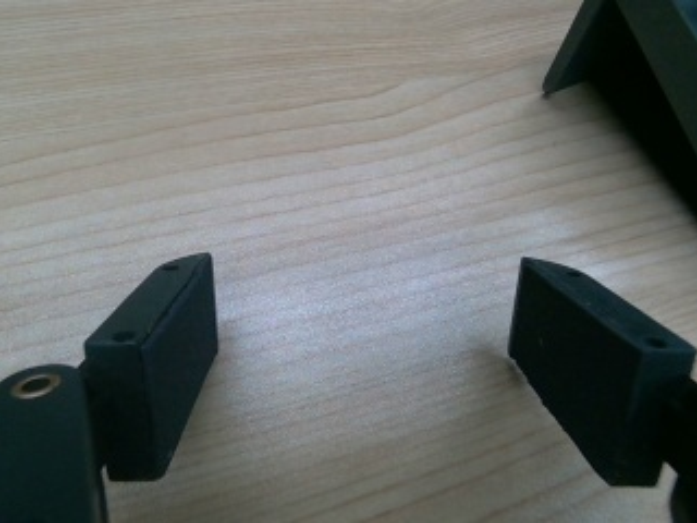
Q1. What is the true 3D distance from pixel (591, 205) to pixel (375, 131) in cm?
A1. 6.5 centimetres

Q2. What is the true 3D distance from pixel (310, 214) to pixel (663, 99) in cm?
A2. 12.1 centimetres

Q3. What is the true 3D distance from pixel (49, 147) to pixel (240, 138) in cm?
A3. 5.5 centimetres

